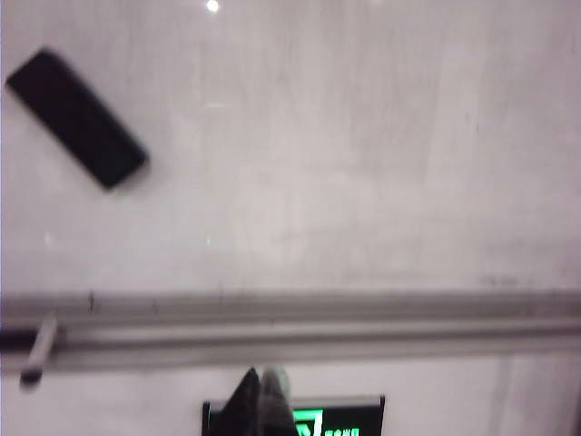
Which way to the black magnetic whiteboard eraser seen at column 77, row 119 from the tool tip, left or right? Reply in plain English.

The black magnetic whiteboard eraser seen at column 77, row 119 is positioned to the gripper's left.

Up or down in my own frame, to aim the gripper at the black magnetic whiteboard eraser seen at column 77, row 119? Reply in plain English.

For pointing at the black magnetic whiteboard eraser seen at column 77, row 119, the required vertical shift in the gripper's frame is down.

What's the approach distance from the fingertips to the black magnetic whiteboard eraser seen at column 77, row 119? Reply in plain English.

Depth-wise, along the approach, the black magnetic whiteboard eraser seen at column 77, row 119 lies in front of the fingers by 29.8cm.

